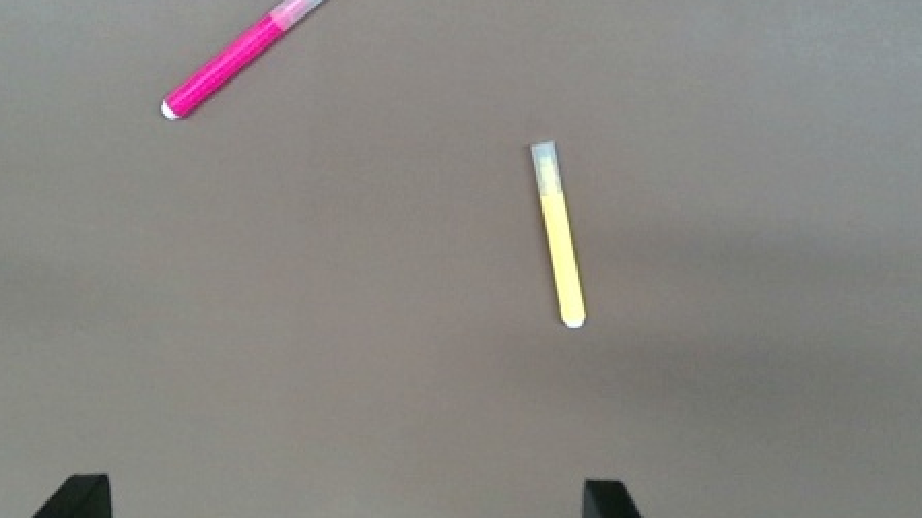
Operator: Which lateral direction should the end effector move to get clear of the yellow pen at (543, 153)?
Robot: left
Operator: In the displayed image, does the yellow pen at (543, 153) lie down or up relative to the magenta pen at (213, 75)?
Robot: down
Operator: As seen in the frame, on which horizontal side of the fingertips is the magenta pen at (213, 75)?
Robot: left
